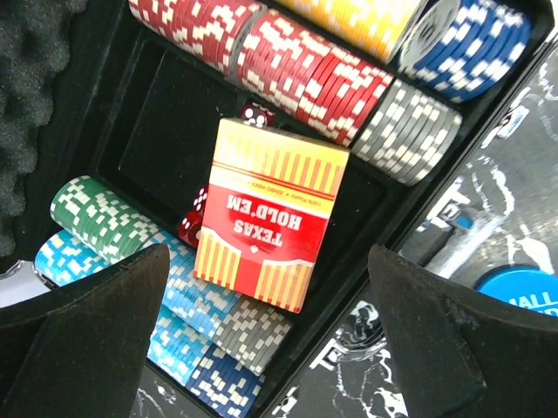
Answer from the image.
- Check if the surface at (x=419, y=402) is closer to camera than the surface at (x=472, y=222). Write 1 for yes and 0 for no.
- 1
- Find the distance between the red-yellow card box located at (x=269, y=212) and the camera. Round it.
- 7 inches.
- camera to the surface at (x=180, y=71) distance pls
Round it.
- 9 inches.
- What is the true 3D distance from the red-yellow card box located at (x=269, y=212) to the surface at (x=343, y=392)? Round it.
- 6 inches.
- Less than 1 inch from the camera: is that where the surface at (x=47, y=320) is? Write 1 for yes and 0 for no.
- 0
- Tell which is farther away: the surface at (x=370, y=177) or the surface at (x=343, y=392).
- The surface at (x=343, y=392).
